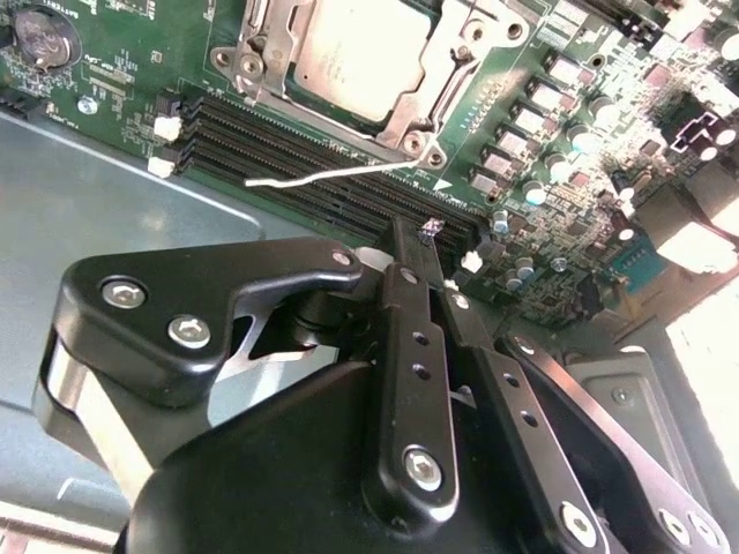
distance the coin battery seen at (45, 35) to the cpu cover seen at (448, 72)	15 centimeters
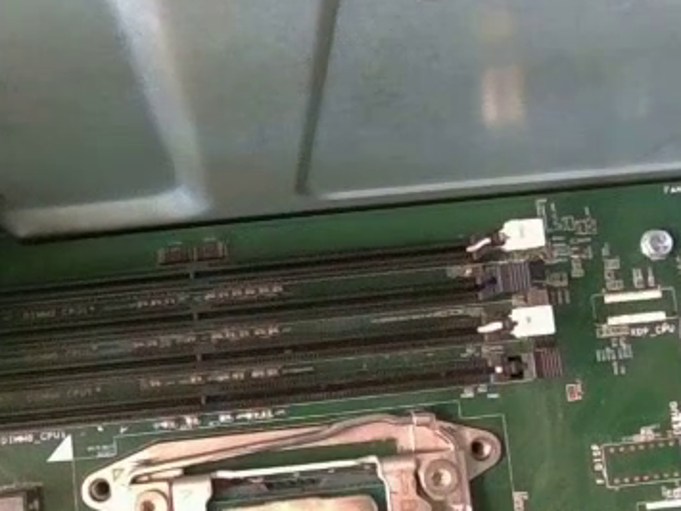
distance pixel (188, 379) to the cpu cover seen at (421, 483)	6 centimeters
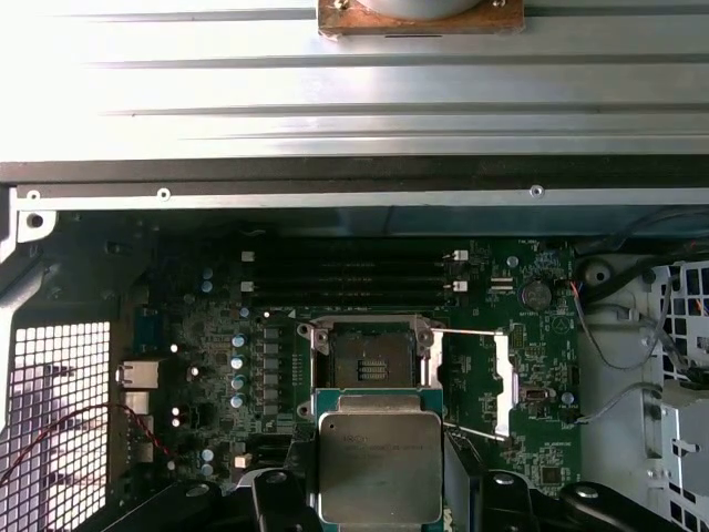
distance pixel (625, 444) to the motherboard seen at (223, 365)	29 centimeters
